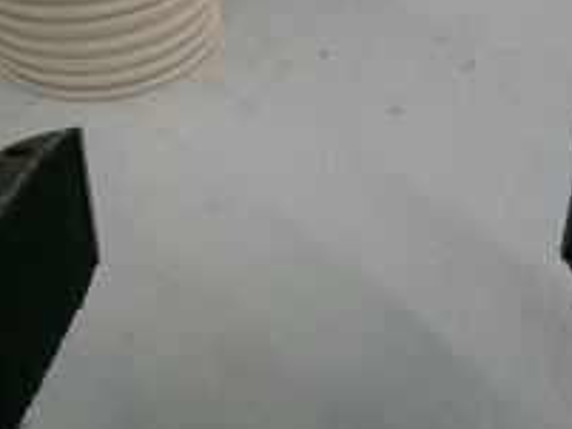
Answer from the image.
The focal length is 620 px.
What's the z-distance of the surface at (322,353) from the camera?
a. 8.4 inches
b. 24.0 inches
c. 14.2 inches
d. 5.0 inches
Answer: d
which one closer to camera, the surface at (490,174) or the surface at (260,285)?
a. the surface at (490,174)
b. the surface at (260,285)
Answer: b
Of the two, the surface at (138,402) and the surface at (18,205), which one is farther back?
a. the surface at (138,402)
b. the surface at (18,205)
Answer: a
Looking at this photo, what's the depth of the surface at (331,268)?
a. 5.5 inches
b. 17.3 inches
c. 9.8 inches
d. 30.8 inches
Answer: a
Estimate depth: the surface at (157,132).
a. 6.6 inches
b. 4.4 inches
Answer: a
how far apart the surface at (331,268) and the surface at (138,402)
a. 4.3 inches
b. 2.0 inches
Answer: b
